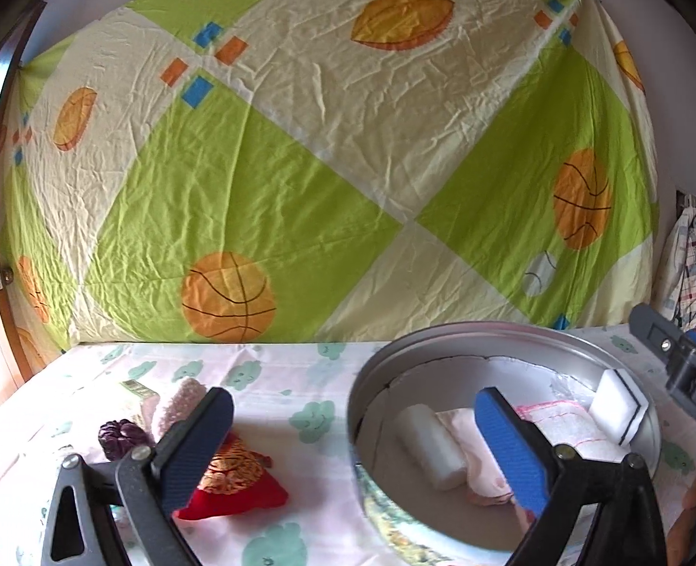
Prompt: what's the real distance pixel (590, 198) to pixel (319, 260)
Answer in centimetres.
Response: ~43.4 centimeters

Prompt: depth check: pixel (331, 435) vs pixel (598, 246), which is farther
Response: pixel (598, 246)

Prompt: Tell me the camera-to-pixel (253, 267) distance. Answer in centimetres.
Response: ~36.3 centimeters

